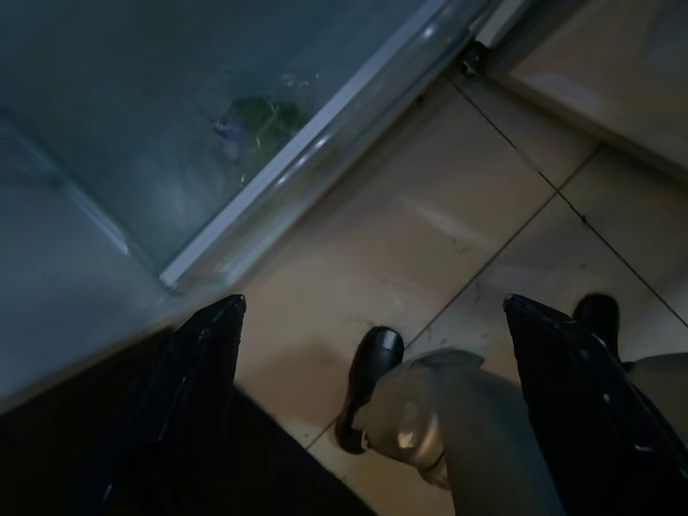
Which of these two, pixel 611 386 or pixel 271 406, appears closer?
pixel 611 386

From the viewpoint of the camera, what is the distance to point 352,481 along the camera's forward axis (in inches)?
26.19

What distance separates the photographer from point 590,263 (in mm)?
653

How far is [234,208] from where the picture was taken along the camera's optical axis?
1.196 ft

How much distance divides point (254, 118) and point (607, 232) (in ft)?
1.792

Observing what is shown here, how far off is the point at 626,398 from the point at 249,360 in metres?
0.629

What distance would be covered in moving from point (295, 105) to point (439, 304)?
1.171 feet

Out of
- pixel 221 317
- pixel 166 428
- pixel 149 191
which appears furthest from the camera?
pixel 149 191

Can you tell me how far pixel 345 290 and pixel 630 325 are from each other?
445 millimetres

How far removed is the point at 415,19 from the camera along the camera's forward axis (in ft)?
1.050

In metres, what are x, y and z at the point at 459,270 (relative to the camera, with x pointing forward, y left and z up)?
(0.656, -0.176, -0.021)

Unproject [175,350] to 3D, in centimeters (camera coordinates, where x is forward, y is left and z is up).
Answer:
(8.2, 3.2, -1.8)

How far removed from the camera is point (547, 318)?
0.092 m

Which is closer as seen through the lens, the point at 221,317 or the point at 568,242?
the point at 221,317

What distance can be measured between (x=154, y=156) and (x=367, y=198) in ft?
0.969

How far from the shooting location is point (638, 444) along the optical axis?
0.213ft

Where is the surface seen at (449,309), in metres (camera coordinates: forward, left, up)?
(0.661, -0.163, -0.081)

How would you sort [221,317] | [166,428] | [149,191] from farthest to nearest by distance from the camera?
[149,191]
[221,317]
[166,428]

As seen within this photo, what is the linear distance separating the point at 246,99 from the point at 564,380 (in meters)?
0.535

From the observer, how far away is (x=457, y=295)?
25.96 inches

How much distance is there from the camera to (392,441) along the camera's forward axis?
1.168ft

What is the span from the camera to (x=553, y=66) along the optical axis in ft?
1.639

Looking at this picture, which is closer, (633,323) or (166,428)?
(166,428)
